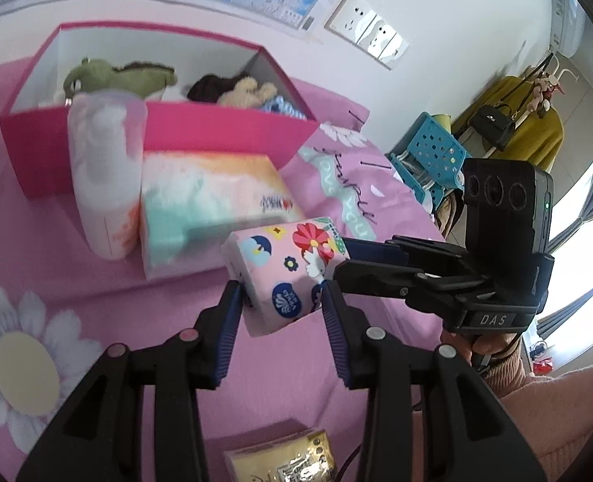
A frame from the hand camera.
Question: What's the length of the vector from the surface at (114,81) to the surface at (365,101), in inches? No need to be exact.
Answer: 22 in.

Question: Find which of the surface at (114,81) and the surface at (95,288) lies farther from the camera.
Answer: The surface at (114,81).

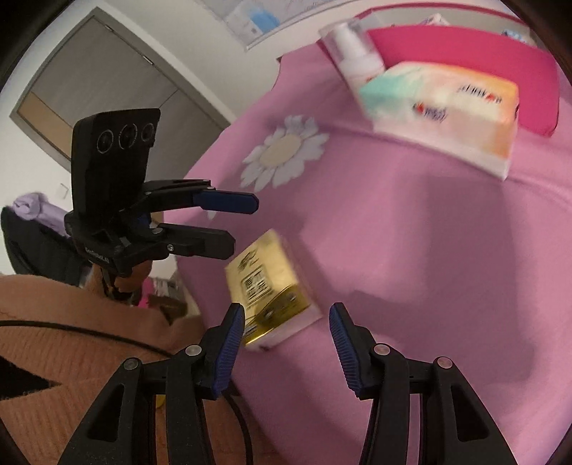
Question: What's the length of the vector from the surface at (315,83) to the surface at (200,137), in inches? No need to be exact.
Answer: 47 in.

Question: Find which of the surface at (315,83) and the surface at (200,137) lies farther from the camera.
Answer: The surface at (200,137).

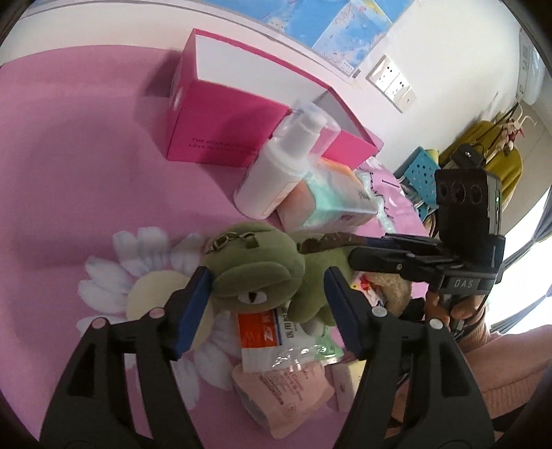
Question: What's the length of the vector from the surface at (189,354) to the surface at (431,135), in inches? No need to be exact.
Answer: 44 in.

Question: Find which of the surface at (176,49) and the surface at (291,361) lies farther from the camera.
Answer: The surface at (176,49).

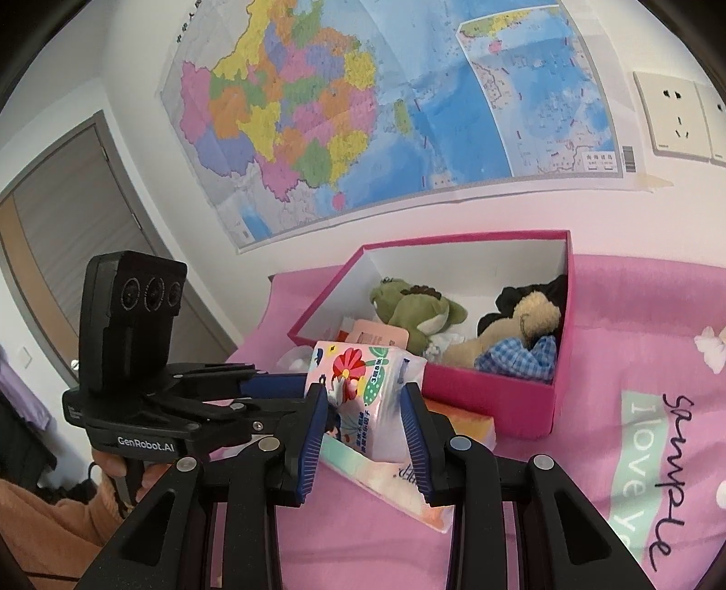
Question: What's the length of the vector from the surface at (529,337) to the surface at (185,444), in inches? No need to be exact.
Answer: 9 in.

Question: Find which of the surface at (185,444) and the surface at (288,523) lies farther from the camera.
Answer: The surface at (288,523).

